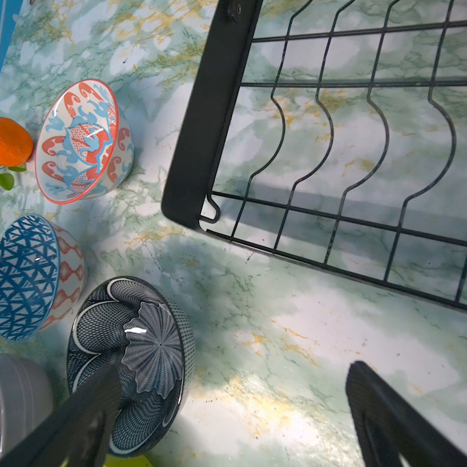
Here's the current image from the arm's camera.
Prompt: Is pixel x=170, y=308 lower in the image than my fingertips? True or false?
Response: false

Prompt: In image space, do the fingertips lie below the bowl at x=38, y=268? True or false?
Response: true

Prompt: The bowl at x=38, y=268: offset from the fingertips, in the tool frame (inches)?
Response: left: 9, down: 3, forward: 7

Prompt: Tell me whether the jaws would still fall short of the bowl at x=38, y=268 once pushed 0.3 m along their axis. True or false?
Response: false

